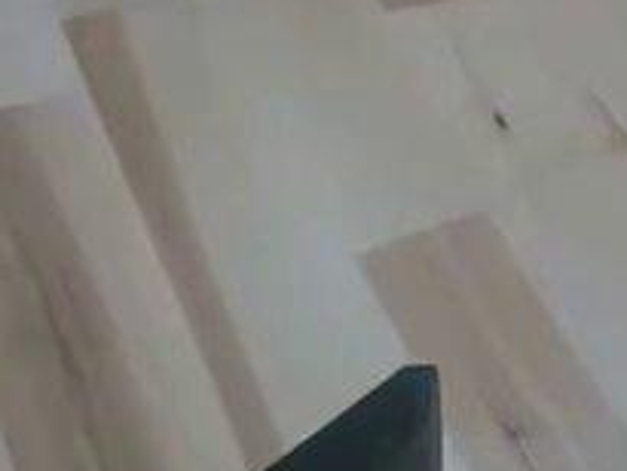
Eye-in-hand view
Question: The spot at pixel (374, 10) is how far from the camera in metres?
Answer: 0.300 m

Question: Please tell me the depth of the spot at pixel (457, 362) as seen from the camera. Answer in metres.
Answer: 0.236 m

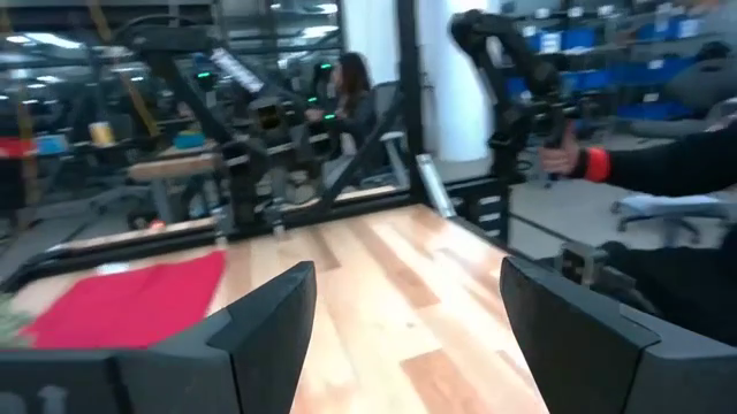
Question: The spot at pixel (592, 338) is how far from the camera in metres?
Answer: 0.068 m

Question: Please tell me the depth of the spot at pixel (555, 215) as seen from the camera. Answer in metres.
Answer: 3.052 m

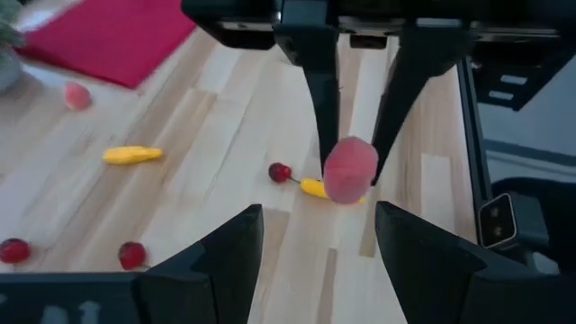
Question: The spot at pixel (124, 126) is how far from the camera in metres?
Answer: 0.357 m

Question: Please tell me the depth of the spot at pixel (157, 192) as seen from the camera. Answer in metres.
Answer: 0.309 m

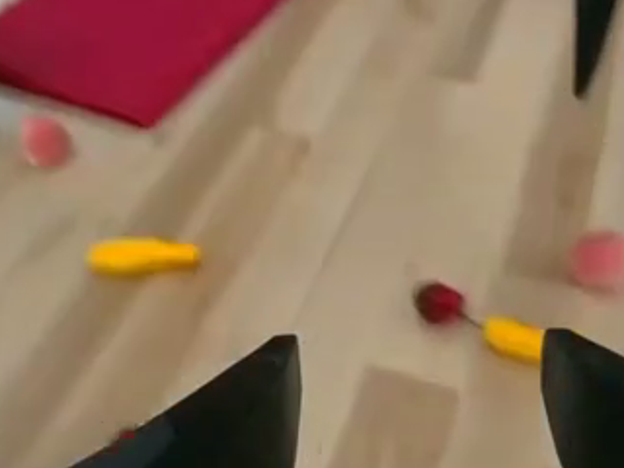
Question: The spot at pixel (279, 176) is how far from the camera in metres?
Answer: 0.401 m

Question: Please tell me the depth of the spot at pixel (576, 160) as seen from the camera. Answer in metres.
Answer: 0.379 m

